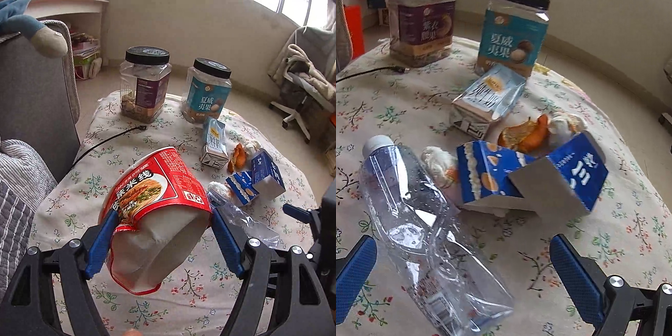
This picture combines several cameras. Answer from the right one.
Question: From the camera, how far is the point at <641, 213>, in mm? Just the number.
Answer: 251

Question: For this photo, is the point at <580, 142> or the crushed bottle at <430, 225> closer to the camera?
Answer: crushed bottle at <430, 225>

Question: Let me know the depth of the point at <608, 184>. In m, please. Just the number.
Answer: 0.263

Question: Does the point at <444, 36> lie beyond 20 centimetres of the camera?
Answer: Yep.

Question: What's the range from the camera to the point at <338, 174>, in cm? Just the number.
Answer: 16.9

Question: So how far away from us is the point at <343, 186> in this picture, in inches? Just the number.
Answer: 6.5

